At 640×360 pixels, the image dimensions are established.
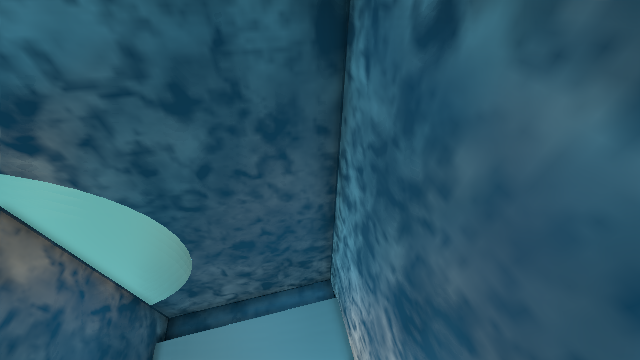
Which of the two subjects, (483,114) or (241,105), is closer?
(483,114)

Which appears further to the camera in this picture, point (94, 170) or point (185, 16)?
point (94, 170)

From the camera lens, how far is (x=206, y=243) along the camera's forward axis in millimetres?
348

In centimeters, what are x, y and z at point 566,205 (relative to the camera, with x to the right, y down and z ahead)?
(6.7, 0.7, 6.4)

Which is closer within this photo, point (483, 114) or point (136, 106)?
point (483, 114)

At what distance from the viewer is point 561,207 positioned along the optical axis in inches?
2.57

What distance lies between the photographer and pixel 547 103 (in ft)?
0.211

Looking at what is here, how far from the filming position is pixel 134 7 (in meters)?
0.157

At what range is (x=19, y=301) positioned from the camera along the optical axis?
23.6cm

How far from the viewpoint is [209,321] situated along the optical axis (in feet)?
1.601

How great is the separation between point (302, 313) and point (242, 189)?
1.046 ft

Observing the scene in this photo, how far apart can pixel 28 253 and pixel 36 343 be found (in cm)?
9.3

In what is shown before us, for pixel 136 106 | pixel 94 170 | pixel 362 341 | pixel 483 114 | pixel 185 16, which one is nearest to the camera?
pixel 483 114

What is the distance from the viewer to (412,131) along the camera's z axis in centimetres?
12.9

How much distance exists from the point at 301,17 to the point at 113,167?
22.6cm

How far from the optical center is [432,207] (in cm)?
12.2

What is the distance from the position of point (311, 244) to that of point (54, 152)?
1.102ft

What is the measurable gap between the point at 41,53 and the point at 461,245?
28.6cm

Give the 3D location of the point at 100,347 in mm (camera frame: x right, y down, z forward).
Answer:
(-298, 227, 319)

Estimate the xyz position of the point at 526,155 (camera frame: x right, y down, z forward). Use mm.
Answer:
(63, -8, 72)

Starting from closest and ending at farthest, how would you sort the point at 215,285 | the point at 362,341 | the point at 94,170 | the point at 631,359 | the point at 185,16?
the point at 631,359
the point at 185,16
the point at 94,170
the point at 362,341
the point at 215,285

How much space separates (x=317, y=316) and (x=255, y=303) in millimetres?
143

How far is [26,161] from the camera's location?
0.208 meters
